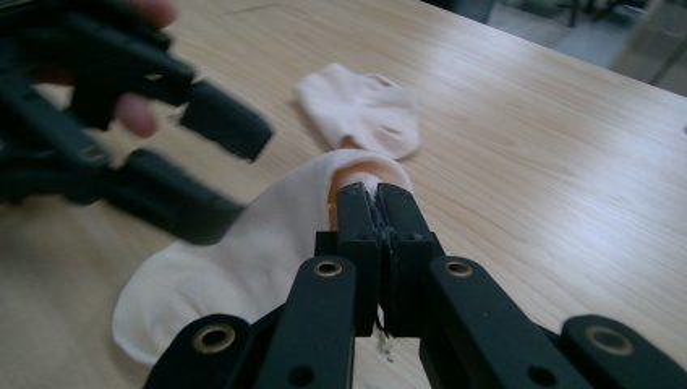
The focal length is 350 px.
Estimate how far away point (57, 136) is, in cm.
9.7
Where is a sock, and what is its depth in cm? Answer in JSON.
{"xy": [362, 109], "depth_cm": 26.8}
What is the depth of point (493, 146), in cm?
27.7
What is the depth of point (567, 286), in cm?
19.0
